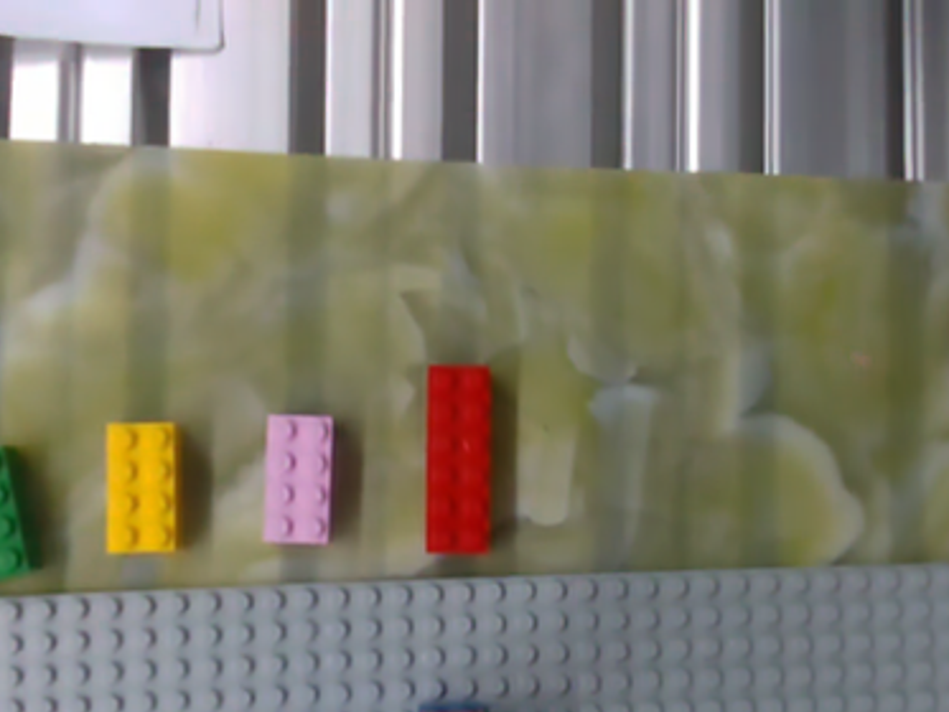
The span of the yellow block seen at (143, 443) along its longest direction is 3.1 centimeters.
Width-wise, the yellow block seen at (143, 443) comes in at 1.6 centimeters.
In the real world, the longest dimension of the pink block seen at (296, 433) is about 3.0 centimeters.
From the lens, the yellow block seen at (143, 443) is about 27.8 centimeters away.
